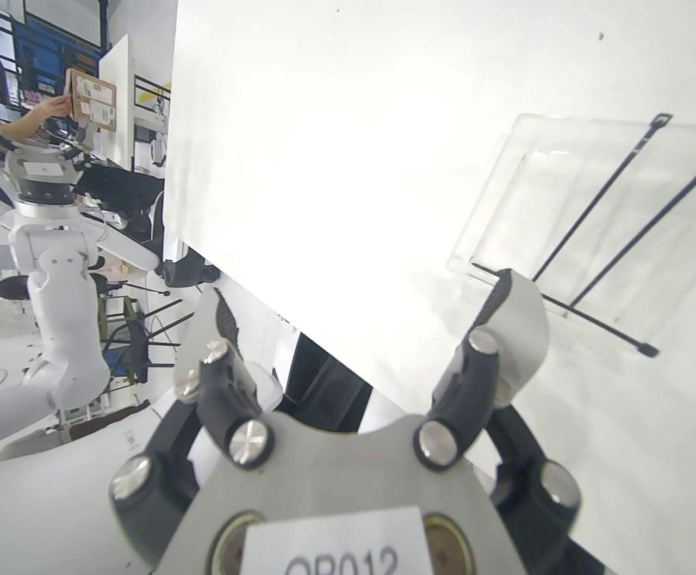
<question>From the camera's point of view, which is nearer: pixel [451, 244] or pixel [511, 491]? Reply in plain English.</question>
<answer>That would be pixel [511, 491].</answer>
<question>Pick the nearer of pixel [74, 510] and pixel [639, 93]. Reply in plain English.</question>
<answer>Pretty sure it's pixel [639, 93].</answer>
<question>How far does pixel [193, 381] sit from pixel [635, 390], in mm? Reply in plain English.</question>
<answer>They're about 219 millimeters apart.</answer>
<question>Which sits in front relative to the camera, pixel [635, 390] or pixel [193, 381]? Reply in plain English.</question>
<answer>The nearer one is pixel [193, 381].</answer>
<question>Pixel [511, 491] from pixel [451, 244], distance, in mm? Reply in plain English.</question>
<answer>Looks like 158 millimeters.</answer>
<question>Is it more than 300 millimeters from the camera to pixel [601, 59]?</question>
<answer>no</answer>
<question>What distance separates pixel [601, 59] from pixel [74, 510], in mm? Reply in plain English.</question>
<answer>Estimated: 637 millimeters.</answer>
